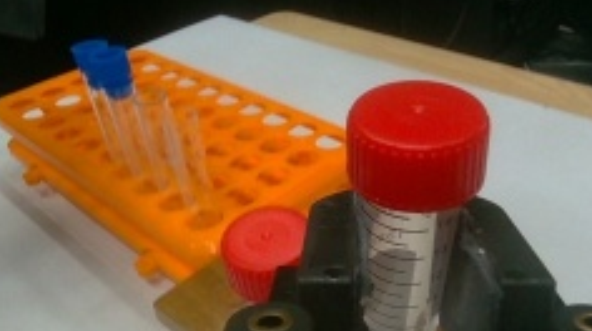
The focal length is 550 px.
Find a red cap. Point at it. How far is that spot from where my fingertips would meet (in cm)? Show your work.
Where the fingertips would meet: pixel (391, 242), depth: about 11.2 cm
Red cap: pixel (417, 149), depth: about 6.4 cm
Forward = object depth - fingertip depth = 6.4 - 11.2 = -4.8 cm
Right of the fingertips: about -0.1 cm
Down from the fingertips: about -1.4 cm
Distance = sqrt(forward^2 + right^2 + down^2) = sqrt((-4.8)^2 + (-0.1)^2 + (-1.4)^2) = 5.0 cm
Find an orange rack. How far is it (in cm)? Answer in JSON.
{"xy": [272, 146], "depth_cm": 31.7}
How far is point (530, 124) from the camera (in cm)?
41.2
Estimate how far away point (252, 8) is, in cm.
156.1
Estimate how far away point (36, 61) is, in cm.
104.1
